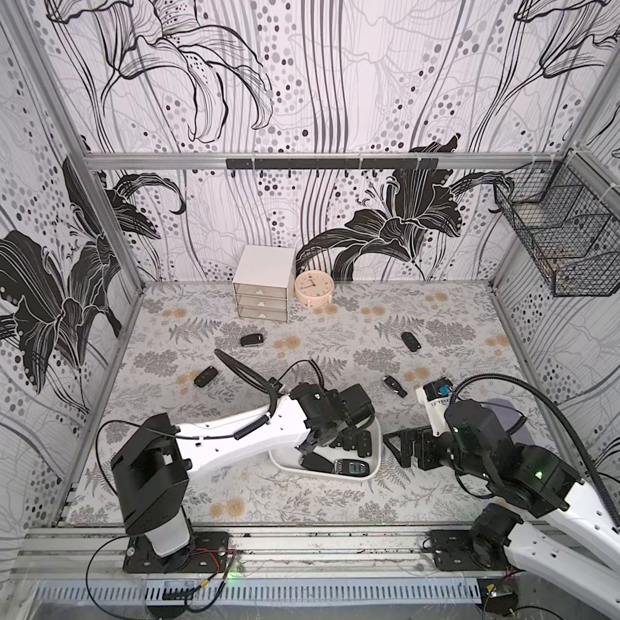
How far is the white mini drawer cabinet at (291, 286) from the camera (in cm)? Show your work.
Edges: (288, 323), (294, 248)
Actual size ≈ 22.5 cm
Size in pixels = sqrt((294 - 288)^2 + (323 - 248)^2) = 75 px
Focal length ≈ 380 px
Depth = focal length * actual size / size in pixels = 380 * 22.5 / 75 = 114.0 cm
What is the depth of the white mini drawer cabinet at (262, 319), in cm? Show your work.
Edges: (237, 315), (288, 323)
Actual size ≈ 15.9 cm
Size in pixels = sqrt((288 - 237)^2 + (323 - 315)^2) = 52 px
Depth = focal length * actual size / size in pixels = 380 * 15.9 / 52 = 116.2 cm
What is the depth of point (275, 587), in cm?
72.0
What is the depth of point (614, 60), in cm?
78.0
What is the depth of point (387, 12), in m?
0.729
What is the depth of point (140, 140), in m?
0.909
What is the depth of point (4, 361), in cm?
71.5
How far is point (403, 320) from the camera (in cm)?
114.1
